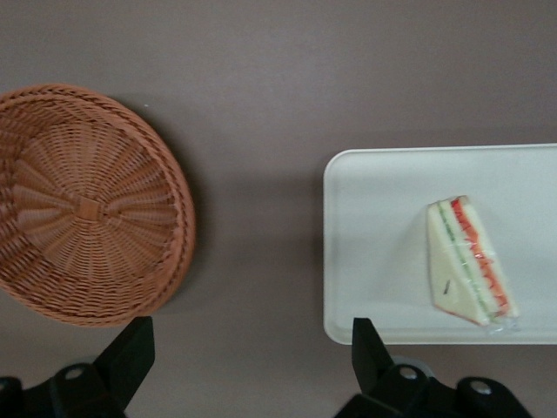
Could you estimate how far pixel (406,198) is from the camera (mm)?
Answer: 418 millimetres
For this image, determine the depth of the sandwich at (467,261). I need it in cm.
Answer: 37.1 centimetres
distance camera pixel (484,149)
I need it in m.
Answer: 0.397 metres
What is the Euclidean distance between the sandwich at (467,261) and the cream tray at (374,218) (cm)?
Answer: 11.5 centimetres
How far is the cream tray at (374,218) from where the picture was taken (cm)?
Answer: 42.7 centimetres
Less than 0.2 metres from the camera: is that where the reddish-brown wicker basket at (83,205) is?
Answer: No
